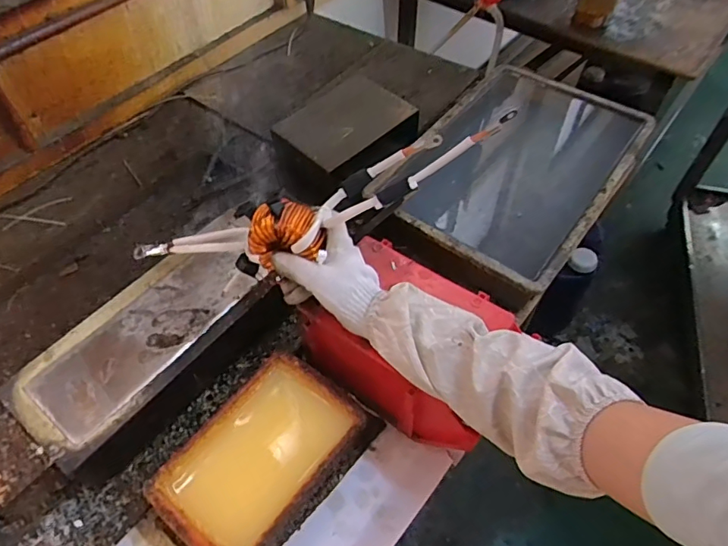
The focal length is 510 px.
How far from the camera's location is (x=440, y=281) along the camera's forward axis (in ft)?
1.918

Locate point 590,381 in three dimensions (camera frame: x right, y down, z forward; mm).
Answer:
(178, 86, 400)

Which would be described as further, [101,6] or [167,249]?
[101,6]

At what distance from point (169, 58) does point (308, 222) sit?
2.205 feet

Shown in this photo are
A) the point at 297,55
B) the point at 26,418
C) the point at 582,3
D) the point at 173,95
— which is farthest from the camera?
the point at 582,3

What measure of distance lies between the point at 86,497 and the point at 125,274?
30.5cm

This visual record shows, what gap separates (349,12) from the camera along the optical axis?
5.033 feet

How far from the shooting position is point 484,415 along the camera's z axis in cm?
44.3

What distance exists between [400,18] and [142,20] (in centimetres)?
86.0

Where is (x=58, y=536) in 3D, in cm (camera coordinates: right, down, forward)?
(-31.9, 27.4, 53.0)

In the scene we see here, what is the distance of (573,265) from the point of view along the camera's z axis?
1255 millimetres

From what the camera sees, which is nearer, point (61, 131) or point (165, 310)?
point (165, 310)

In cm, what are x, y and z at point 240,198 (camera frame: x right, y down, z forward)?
(-16.7, -10.1, 69.0)

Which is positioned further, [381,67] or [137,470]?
[381,67]

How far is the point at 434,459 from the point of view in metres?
0.563

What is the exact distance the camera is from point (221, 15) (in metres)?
1.049

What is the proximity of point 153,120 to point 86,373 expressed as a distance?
585 millimetres

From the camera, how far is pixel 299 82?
1067 mm

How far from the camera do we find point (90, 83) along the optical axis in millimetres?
893

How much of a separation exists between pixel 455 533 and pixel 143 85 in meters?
1.186

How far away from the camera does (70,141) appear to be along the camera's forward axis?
2.980 feet

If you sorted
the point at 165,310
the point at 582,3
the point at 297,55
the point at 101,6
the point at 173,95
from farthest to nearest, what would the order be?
the point at 582,3 → the point at 297,55 → the point at 173,95 → the point at 101,6 → the point at 165,310

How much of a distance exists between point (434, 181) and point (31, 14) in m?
0.671
